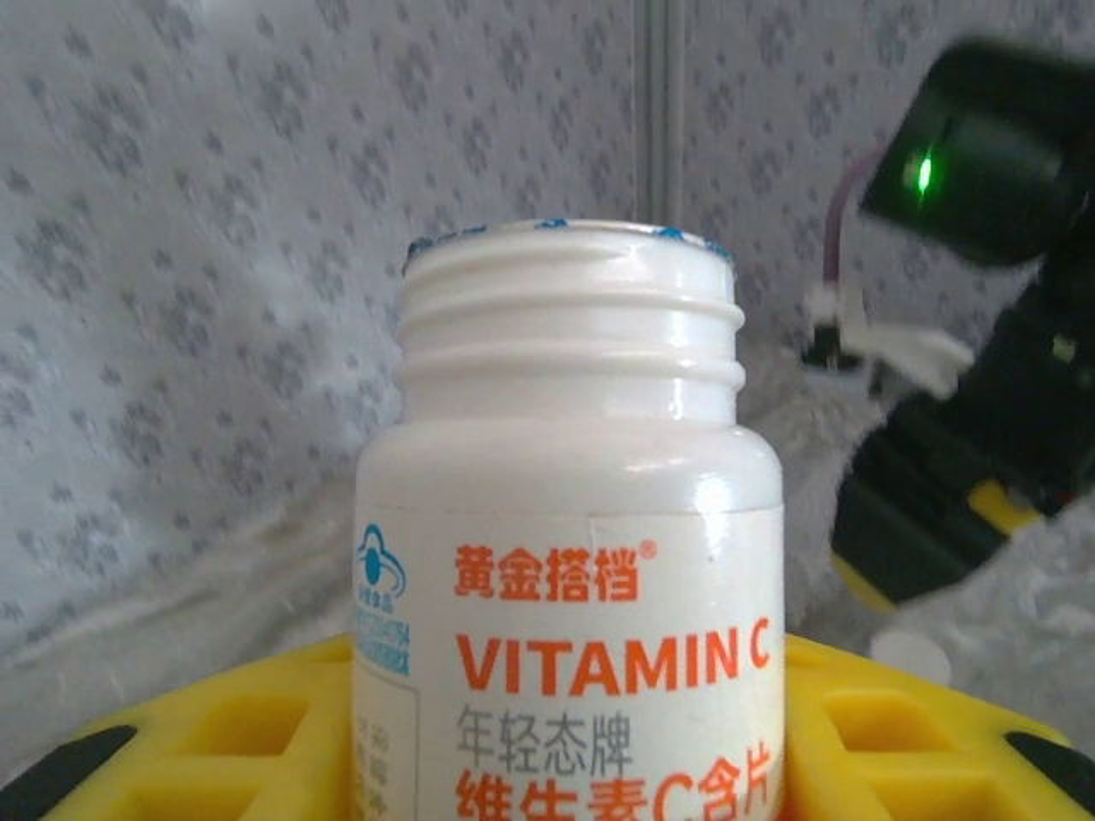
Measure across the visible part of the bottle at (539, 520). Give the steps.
True size ≈ 4.1 cm
Edge pixels: (356, 520), (782, 520)
Size in pixels = 782 - 356 = 426 px
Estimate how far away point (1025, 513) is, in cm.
25.0
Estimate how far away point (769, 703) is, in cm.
6.2
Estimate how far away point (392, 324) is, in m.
0.612
